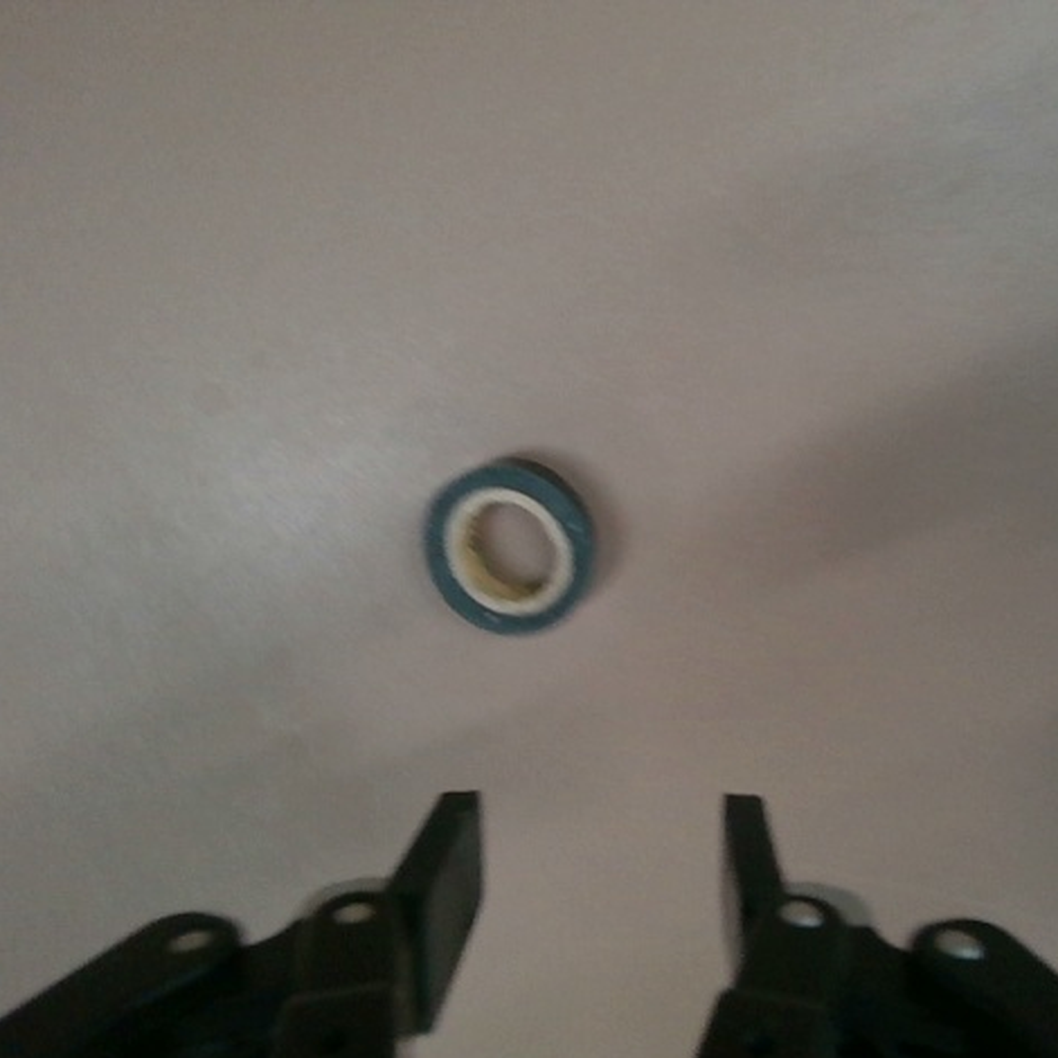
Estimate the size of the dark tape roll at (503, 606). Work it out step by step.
Actual size ≈ 5.3 cm
Opposite edges: (472, 470), (549, 623)
Apparent size = sqrt((549 - 472)^2 + (623 - 470)^2) = 171 px
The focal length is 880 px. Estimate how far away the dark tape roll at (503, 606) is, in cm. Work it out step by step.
Depth = focal length * actual size / apparent size = 880 * 5.3 / 171 = 27.3 cm
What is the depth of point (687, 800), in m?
0.301
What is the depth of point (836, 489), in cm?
27.4
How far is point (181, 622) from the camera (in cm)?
28.9
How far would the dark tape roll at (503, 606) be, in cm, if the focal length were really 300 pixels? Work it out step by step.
Depth = focal length * actual size / apparent size = 300 * 5.3 / 171 = 9.3 cm
